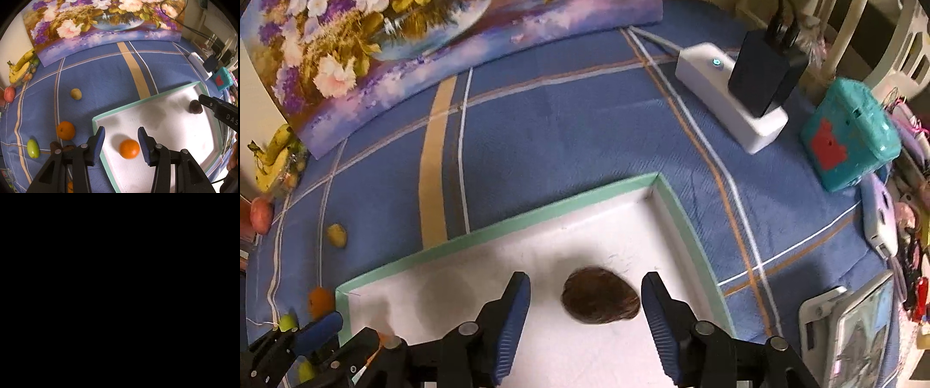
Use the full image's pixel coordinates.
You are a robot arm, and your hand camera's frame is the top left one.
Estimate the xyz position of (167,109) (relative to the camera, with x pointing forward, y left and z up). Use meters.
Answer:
(0.179, -0.103, -0.011)

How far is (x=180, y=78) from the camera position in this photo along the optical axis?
0.205 metres

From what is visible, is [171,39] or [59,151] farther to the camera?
[171,39]

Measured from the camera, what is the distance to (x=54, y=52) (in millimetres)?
212

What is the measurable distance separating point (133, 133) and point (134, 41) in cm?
29.5

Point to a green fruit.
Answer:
(33, 148)

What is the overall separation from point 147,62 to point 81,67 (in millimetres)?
183

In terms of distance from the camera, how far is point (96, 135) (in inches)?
3.71

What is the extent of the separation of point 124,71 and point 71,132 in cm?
17.5

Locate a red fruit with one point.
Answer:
(10,94)

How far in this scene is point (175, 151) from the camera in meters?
0.068

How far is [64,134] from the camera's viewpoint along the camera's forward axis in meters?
0.139

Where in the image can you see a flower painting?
(104,22)

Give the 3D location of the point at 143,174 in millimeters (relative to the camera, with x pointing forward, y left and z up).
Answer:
(134, -46, -137)

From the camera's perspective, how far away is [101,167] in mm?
143

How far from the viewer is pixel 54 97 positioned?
19.1 centimetres

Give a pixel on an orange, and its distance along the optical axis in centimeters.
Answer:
(129, 149), 12.9 centimeters

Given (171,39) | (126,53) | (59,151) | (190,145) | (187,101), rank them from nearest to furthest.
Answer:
(59,151) < (190,145) < (187,101) < (126,53) < (171,39)

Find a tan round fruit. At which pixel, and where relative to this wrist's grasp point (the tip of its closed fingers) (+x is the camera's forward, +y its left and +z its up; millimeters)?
(76, 94), offset (43, 92, 56)

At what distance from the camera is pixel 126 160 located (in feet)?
0.480

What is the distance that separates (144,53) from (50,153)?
370 millimetres

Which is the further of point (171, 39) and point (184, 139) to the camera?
point (171, 39)
